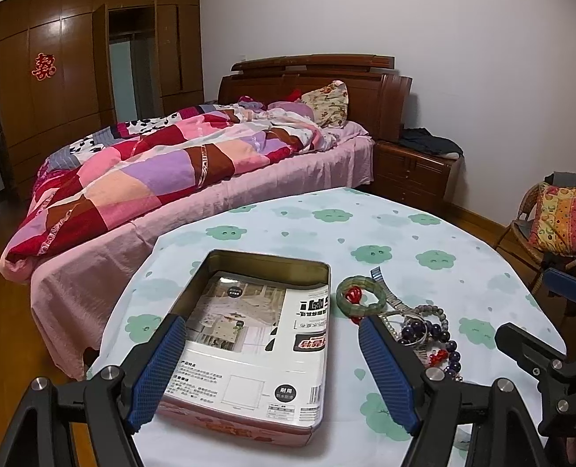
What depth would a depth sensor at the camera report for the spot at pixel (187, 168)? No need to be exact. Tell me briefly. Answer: In this image, the depth of the spot at pixel (187, 168) is roughly 92 cm.
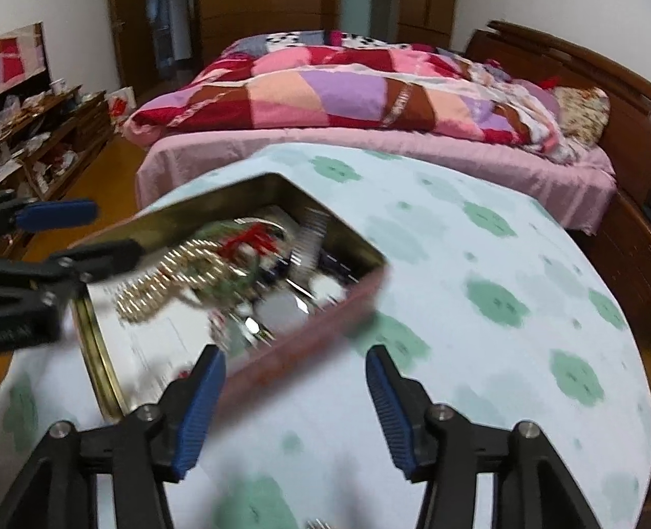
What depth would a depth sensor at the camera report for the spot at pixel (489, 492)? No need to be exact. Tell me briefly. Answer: In this image, the depth of the spot at pixel (489, 492) is roughly 14 cm.
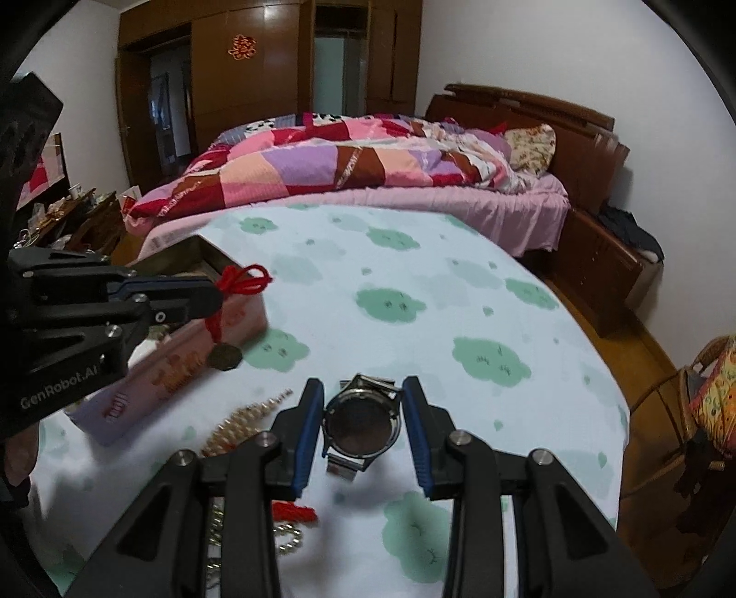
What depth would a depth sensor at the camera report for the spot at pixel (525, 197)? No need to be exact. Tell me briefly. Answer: In this image, the depth of the spot at pixel (525, 197) is roughly 106 cm.
